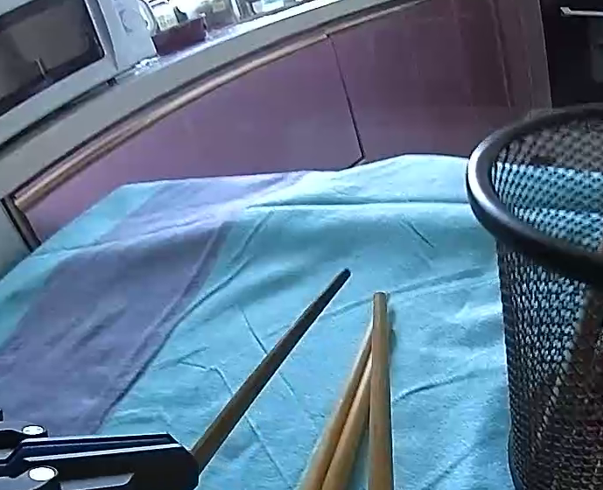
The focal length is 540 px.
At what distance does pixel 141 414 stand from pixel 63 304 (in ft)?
0.505

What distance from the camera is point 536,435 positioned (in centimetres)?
11.2

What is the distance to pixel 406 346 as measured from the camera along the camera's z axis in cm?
19.7

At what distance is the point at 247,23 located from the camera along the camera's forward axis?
1.098 m

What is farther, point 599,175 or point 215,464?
point 215,464

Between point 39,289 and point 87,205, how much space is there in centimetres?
32.7

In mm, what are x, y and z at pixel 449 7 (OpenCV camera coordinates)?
(412, -767, 1520)

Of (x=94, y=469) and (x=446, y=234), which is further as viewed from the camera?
(x=446, y=234)

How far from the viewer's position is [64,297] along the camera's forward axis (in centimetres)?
34.1

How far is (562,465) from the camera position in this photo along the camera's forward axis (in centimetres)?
10.6

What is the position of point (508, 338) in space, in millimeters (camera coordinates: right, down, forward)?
(46, 20, 114)

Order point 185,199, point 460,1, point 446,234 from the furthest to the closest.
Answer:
point 460,1 > point 185,199 > point 446,234

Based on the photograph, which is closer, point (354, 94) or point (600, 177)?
point (600, 177)

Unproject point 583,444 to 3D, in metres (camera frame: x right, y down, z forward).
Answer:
(0.060, 0.040, 0.097)

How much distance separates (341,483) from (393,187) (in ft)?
0.622

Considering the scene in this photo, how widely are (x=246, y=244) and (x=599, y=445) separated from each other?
0.224m

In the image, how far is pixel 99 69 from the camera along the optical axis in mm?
873

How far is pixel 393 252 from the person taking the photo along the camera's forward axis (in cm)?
25.1

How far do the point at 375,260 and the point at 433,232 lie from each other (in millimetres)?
31

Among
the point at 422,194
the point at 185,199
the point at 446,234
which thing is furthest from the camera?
the point at 185,199

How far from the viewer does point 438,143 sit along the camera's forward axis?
1528 mm

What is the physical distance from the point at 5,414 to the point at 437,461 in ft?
0.765

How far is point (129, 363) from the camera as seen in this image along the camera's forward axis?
248mm
